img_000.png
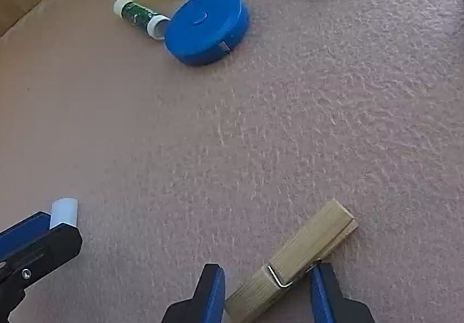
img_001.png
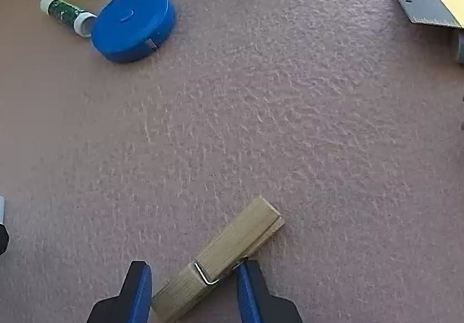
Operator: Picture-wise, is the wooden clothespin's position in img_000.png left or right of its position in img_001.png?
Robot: right
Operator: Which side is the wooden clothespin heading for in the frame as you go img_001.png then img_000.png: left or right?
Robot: right
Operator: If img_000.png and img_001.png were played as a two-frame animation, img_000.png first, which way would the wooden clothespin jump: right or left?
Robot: left
